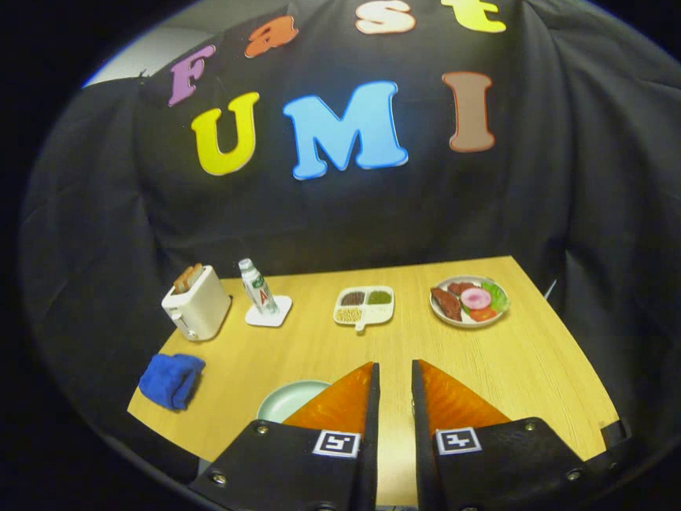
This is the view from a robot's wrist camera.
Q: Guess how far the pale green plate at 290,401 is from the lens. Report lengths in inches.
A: 16.7 in
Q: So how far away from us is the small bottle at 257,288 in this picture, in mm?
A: 667 mm
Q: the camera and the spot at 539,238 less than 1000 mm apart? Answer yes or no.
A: Yes
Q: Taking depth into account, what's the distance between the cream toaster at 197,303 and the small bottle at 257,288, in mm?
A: 190 mm
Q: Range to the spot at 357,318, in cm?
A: 62.9 cm
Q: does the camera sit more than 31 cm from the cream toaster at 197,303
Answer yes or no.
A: Yes
